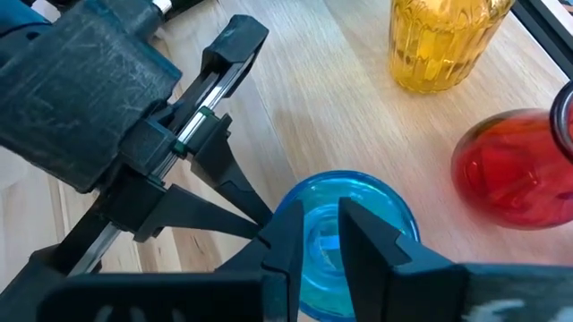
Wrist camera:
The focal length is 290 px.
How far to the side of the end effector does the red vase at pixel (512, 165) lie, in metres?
right by 0.097 m
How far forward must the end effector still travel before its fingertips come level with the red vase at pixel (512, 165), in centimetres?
about 3.6 cm
